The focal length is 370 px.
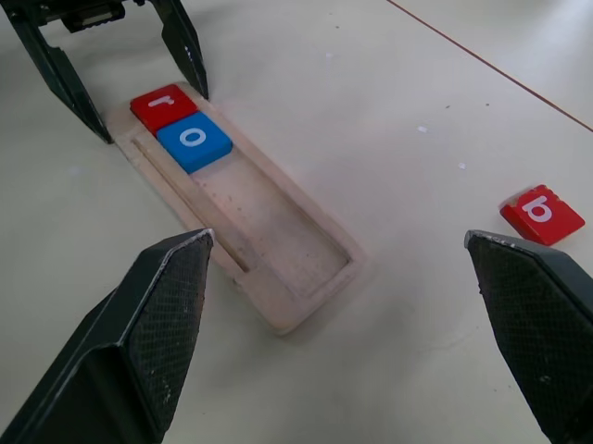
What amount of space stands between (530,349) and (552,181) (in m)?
0.170

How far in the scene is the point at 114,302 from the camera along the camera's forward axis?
6.4 cm

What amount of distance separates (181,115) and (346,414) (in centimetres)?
17.3

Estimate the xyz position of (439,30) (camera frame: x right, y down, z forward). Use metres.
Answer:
(0.113, -0.147, 0.274)

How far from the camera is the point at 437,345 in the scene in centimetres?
14.8

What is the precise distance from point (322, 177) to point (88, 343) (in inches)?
5.90

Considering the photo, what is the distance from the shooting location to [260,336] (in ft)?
0.485

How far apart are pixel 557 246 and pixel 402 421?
0.388ft

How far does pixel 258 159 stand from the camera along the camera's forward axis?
199mm

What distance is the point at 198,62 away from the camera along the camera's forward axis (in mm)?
218

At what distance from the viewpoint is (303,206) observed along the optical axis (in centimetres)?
18.3

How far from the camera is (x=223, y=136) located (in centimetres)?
20.1

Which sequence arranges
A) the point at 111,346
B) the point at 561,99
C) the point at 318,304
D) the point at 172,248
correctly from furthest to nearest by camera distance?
the point at 561,99 > the point at 318,304 > the point at 172,248 > the point at 111,346

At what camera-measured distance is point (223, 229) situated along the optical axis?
0.571 feet

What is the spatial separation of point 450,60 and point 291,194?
0.551ft

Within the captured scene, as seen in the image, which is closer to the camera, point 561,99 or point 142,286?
point 142,286

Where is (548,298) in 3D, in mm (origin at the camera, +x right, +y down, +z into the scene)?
(49, 14, 68)

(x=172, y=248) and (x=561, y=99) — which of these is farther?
(x=561, y=99)

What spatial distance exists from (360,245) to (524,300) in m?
0.098

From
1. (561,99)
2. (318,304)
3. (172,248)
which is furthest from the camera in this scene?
(561,99)

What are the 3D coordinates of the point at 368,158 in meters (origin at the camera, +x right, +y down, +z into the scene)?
(0.042, -0.035, 0.202)

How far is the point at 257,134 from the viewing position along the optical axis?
0.207 meters

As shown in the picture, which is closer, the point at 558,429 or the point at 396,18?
the point at 558,429
